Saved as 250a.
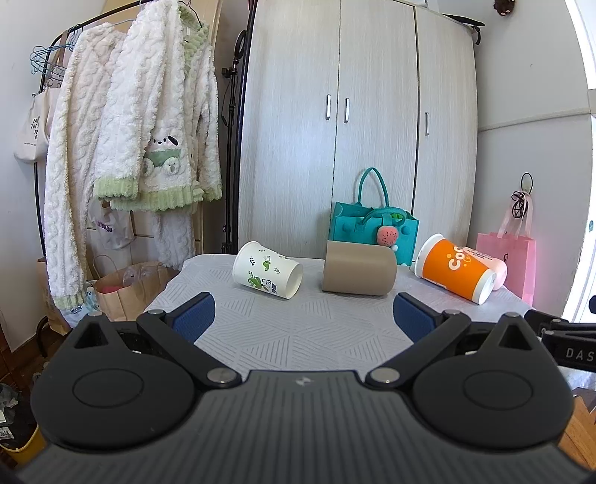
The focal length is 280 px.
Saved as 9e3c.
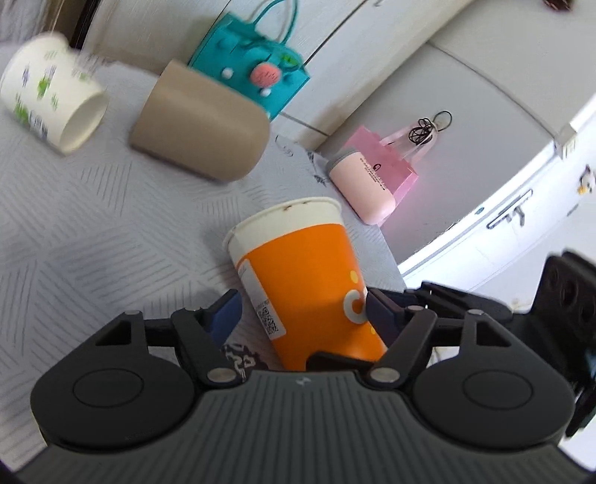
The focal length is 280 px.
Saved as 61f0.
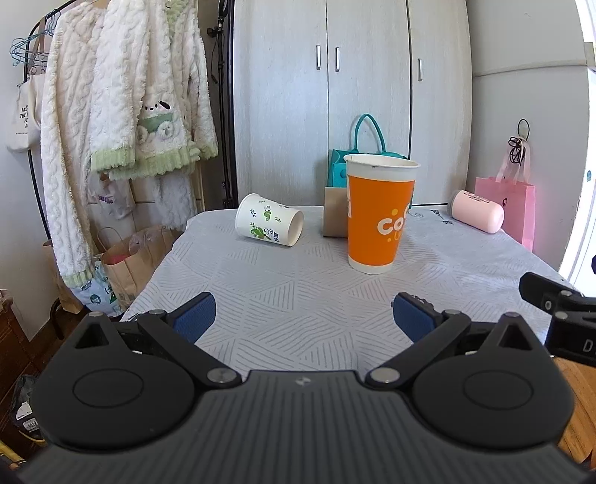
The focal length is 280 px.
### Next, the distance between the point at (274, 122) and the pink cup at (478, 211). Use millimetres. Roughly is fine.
Best guess: 747mm.

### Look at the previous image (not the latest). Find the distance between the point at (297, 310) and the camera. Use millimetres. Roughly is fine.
About 148mm from the camera.

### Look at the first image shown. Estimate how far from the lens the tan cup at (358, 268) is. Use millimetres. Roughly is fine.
It's 374mm away.

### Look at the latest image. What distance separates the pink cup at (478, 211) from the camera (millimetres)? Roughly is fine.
443mm or so.

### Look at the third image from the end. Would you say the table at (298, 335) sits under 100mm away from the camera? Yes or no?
No

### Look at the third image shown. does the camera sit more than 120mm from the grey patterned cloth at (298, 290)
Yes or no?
Yes

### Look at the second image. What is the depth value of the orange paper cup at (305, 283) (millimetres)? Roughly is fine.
I'd estimate 149mm.

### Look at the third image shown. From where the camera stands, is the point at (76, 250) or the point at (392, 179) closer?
I'd say the point at (392, 179).

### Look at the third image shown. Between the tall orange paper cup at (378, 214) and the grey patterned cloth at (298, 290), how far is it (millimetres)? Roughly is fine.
It's about 119mm.

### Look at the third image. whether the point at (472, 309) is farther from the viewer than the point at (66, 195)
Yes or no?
No

